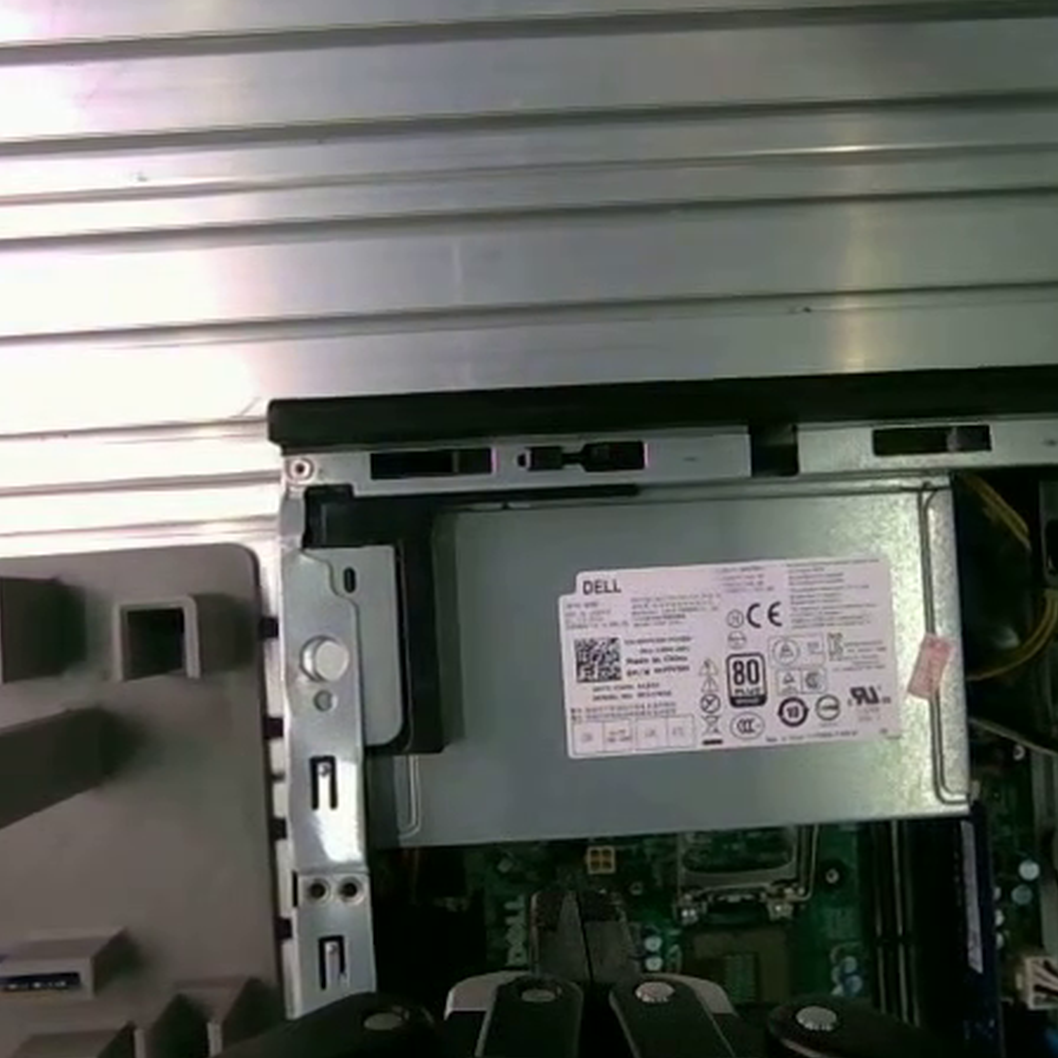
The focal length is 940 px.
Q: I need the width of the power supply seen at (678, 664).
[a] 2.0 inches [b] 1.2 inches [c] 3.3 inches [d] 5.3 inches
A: c
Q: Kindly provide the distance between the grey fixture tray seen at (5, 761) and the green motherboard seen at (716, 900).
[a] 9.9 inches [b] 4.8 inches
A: a
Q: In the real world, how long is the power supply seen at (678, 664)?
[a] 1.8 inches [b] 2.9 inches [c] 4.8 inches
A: c
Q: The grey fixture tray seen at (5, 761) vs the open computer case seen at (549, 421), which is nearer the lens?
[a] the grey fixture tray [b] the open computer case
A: b
